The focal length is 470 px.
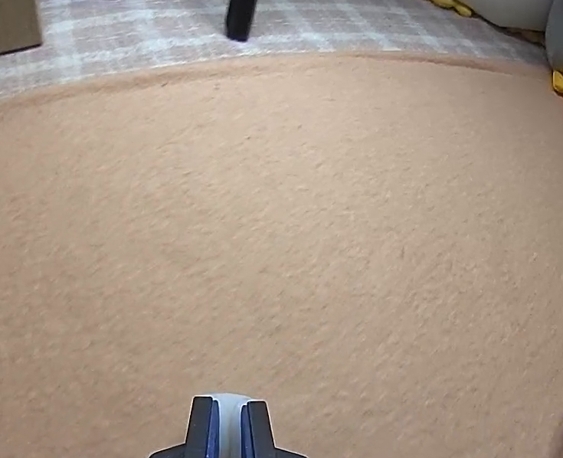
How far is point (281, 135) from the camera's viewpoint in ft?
0.70

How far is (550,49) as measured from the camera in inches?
12.72

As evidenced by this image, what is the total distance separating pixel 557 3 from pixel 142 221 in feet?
1.17

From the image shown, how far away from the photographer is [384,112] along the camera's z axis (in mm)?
241

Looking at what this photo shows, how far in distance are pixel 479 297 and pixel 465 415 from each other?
0.05 m

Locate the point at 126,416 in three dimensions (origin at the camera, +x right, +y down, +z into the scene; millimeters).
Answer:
(-47, 57, 130)

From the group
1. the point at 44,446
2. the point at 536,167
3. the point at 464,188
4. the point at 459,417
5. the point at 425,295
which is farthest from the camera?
the point at 536,167

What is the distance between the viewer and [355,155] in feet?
0.71

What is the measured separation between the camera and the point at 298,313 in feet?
0.54

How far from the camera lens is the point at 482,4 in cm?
34.9

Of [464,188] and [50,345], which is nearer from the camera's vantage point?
[50,345]

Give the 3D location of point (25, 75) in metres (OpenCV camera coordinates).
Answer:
(-0.132, -0.086, 0.216)

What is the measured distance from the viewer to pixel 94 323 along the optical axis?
14.5 centimetres

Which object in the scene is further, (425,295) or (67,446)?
(425,295)

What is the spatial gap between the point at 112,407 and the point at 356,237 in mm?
112

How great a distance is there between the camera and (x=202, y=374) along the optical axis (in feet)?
0.47

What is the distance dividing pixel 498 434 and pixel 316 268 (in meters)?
0.09

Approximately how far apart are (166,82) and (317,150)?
0.269ft

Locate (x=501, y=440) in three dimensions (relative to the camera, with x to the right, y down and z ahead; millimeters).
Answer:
(84, 75, 149)

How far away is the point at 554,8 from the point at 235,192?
0.32m

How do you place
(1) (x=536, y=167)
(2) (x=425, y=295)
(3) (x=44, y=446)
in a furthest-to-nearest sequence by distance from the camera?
(1) (x=536, y=167)
(2) (x=425, y=295)
(3) (x=44, y=446)

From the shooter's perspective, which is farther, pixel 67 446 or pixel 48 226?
pixel 48 226

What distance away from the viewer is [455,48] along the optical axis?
31.6 cm
